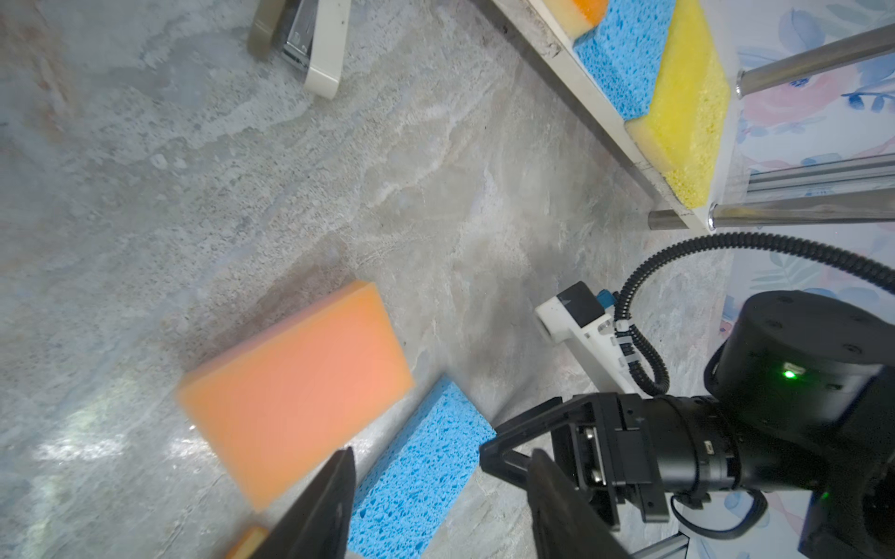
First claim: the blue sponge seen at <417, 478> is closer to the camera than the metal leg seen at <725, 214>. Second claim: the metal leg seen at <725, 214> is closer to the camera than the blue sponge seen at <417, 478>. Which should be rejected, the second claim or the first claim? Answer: the second claim
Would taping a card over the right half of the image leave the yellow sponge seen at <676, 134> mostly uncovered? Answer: no
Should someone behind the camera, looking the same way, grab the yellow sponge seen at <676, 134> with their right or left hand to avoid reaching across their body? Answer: right
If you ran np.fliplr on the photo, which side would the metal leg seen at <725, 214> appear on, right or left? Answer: left
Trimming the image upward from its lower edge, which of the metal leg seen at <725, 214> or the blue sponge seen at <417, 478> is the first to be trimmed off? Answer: the blue sponge
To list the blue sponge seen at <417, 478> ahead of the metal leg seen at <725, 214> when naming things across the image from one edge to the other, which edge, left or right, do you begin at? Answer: left
